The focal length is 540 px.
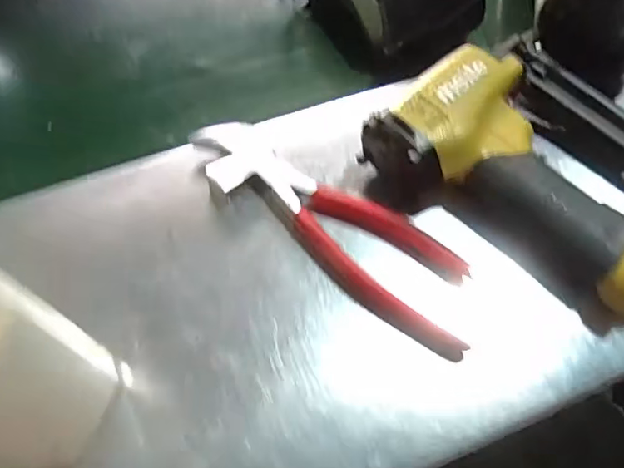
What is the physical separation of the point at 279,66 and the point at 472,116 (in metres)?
0.18

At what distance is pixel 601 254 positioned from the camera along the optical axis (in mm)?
266

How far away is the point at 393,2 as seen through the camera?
1.248 feet

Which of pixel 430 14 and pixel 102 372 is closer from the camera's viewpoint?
pixel 102 372

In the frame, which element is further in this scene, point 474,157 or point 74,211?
point 74,211

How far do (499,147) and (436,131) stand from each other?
1.52 inches

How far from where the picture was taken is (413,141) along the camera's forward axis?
28.6 centimetres

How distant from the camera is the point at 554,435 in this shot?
92.6 cm

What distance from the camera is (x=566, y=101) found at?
32.0 cm

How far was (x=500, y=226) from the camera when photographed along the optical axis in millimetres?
297

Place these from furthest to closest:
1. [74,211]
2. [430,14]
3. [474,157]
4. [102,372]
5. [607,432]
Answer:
[607,432] → [430,14] → [74,211] → [474,157] → [102,372]

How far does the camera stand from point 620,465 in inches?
33.94

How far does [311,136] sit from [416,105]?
2.81 inches

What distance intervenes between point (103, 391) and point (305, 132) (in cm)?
18.3

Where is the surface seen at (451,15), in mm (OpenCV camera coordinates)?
(97, -151, 372)

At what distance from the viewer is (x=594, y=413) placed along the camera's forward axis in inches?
35.26

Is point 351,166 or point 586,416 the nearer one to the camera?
point 351,166

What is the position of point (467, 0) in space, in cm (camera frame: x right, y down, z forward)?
(10.7, -16.1, 36.9)

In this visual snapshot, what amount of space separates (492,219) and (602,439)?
783mm

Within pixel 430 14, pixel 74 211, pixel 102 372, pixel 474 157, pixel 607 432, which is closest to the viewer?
pixel 102 372

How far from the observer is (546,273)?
0.29 m

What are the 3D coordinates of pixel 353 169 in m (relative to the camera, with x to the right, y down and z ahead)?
(0.025, -0.039, 0.329)

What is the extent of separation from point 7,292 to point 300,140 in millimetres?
194
